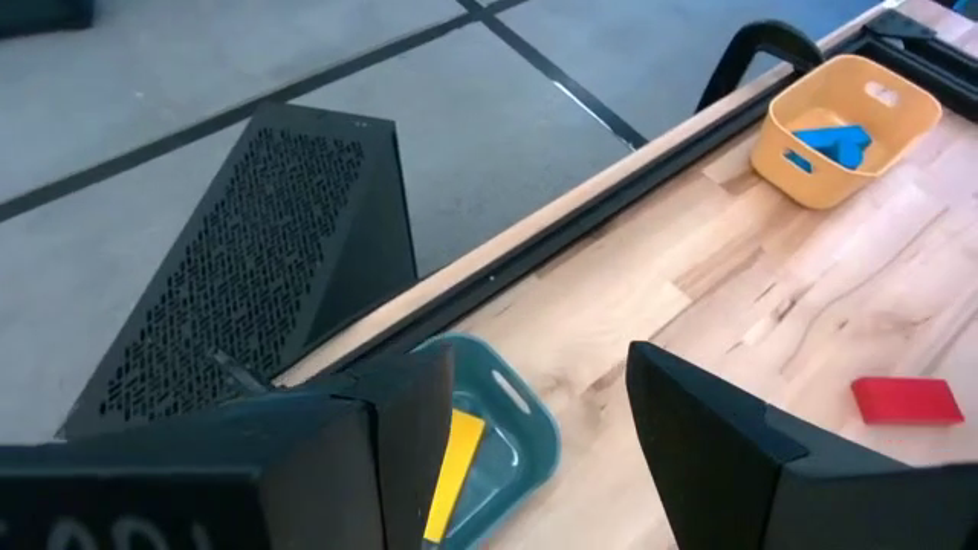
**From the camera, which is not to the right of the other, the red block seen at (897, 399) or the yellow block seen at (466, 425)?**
the yellow block

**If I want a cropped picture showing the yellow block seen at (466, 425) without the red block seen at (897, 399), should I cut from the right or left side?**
right

